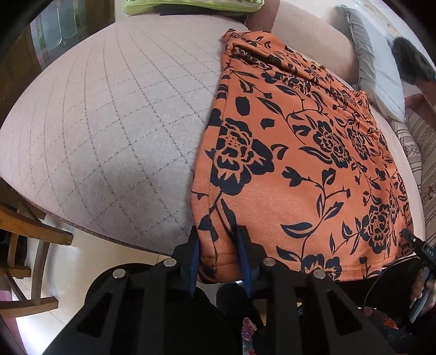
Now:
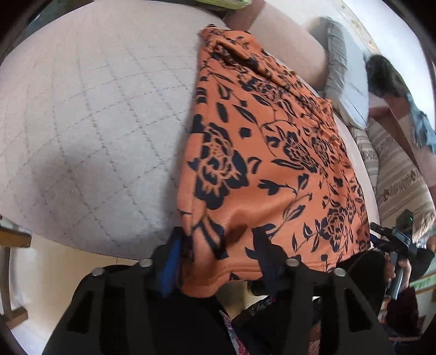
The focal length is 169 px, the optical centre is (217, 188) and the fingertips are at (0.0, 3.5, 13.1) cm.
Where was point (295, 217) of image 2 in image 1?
[332, 215]
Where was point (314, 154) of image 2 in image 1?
[349, 145]
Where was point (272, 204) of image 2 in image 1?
[301, 197]
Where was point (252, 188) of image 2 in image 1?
[276, 175]
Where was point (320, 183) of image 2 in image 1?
[356, 178]
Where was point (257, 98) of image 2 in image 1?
[282, 88]
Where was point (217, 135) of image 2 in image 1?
[234, 129]
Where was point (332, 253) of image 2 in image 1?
[373, 255]
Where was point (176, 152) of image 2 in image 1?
[197, 145]
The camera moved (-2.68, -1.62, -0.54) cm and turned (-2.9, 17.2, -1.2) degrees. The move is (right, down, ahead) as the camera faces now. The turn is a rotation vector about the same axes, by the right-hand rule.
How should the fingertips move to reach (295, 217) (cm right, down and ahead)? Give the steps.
Match in image 1: (332, 215)
Lens distortion: too large to triangulate
Estimated depth ≈ 17.7 cm
Right of the camera ≈ 8.9 cm
Down from the camera ≈ 3.4 cm
Offset = (right, down, depth) - fingertips = (8.9, 3.4, 17.7) - (0.0, 3.5, 13.1) = (8.9, -0.1, 4.6) cm
Would closing now pinch that exact spot? no
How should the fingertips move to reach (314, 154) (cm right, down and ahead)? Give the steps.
Match in image 1: (349, 145)
Lens distortion: too large to triangulate
Estimated depth ≈ 25.3 cm
Right of the camera ≈ 16.7 cm
Down from the camera ≈ -5.9 cm
Offset = (right, down, depth) - fingertips = (16.7, -5.9, 25.3) - (0.0, 3.5, 13.1) = (16.7, -9.4, 12.2) cm
Would closing now pinch that exact spot? no
